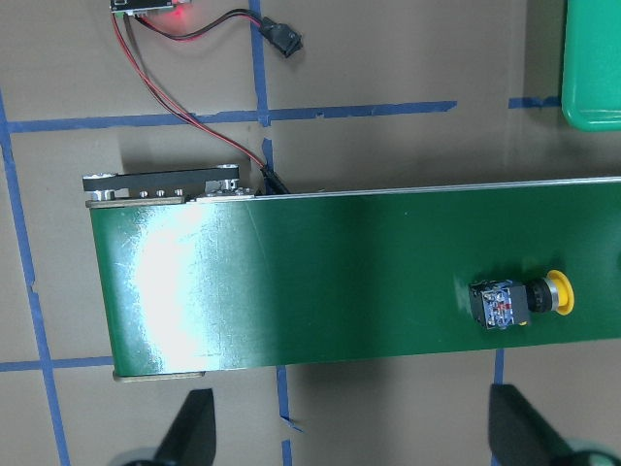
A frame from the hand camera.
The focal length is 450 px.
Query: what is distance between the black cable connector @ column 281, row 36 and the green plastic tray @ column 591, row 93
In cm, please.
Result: ~30.2cm
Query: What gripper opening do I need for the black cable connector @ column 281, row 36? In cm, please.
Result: ~2.1cm
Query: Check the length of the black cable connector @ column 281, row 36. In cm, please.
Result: ~4.0cm
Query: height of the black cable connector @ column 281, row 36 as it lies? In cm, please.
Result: ~1.5cm
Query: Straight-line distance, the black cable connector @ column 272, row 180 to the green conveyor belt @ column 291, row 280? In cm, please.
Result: ~10.5cm
